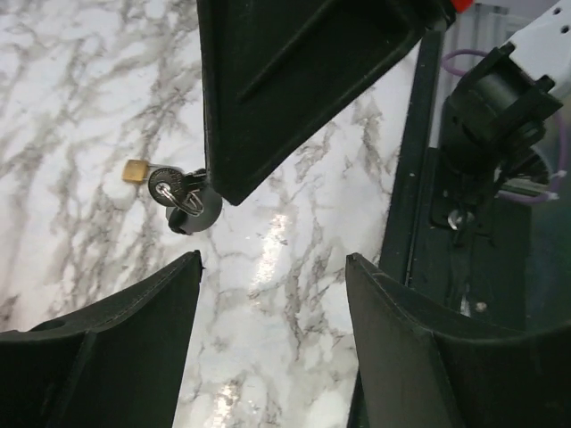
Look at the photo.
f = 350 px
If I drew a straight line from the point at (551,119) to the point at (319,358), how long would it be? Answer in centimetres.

That's roughly 43.7 cm.

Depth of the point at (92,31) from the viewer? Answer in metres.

0.557 m.

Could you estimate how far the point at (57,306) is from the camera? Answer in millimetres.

I'd say 377 mm.

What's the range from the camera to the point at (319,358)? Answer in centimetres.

Maybe 35.2 cm.

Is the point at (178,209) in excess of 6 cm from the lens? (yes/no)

yes

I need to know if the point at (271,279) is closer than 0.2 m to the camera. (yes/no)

no

